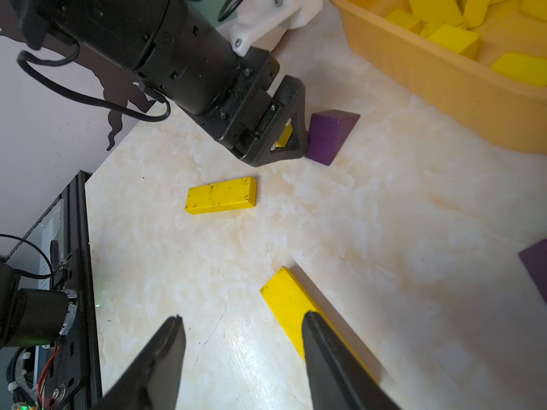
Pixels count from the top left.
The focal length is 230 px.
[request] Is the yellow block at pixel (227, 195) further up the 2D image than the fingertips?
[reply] Yes.
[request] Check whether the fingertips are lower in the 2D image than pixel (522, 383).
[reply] No.
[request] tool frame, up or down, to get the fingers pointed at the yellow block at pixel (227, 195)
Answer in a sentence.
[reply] In the gripper frame, pointing straight at the yellow block at pixel (227, 195) requires the gripper to move down.
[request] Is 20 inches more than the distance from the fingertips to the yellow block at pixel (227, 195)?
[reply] Yes
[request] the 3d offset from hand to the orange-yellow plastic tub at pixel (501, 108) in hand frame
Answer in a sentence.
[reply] The orange-yellow plastic tub at pixel (501, 108) is 6 inches right, 3 inches up and 3 inches forward.
